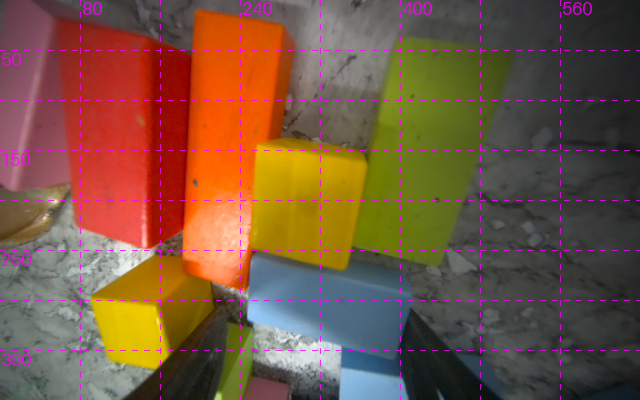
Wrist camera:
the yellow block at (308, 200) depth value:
60 mm
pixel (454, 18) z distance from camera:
70 mm
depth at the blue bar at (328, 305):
84 mm
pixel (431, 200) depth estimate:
69 mm
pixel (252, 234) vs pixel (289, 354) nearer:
Pixel (252, 234)
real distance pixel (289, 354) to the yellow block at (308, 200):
92 mm
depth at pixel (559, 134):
72 mm
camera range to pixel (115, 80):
62 mm
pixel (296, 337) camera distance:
110 mm
